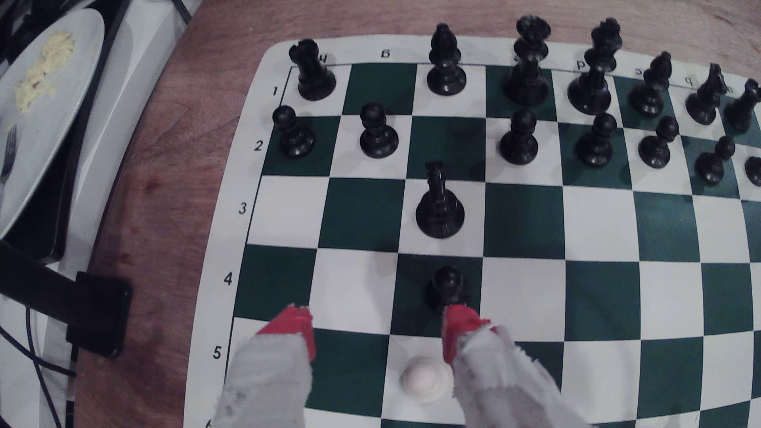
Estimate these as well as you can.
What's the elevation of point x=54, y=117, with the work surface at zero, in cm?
Approx. 1.7 cm
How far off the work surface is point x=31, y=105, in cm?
Approx. 1.7 cm
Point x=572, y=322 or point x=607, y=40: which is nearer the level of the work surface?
Point x=572, y=322
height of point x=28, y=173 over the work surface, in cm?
Approx. 1.8 cm
